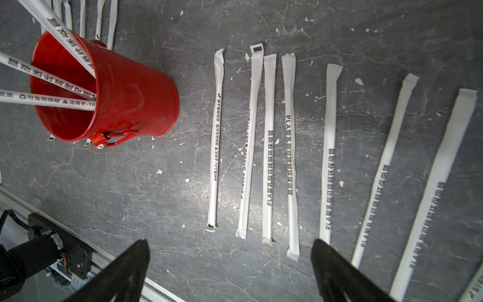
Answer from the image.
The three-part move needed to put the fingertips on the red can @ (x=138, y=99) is 4 inches to the left, 2 inches up and 5 inches forward.
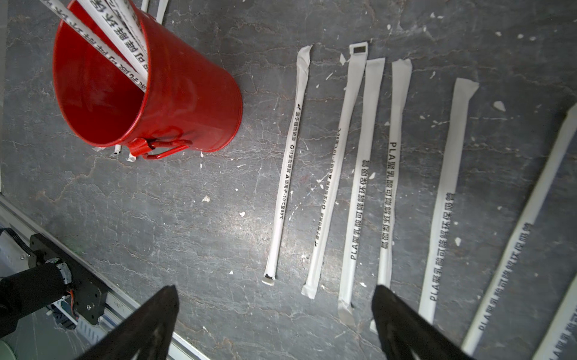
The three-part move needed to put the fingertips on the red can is 3 inches to the left, 2 inches up and 4 inches forward.
